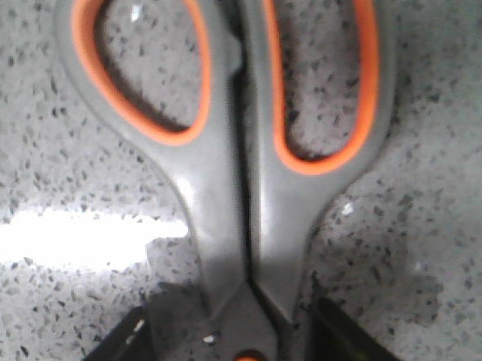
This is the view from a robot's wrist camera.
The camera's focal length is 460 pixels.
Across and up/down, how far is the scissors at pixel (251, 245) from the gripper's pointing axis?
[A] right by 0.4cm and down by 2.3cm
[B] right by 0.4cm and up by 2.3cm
B
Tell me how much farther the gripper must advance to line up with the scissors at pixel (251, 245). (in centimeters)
0.7cm
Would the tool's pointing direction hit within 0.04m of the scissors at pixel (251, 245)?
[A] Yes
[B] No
A
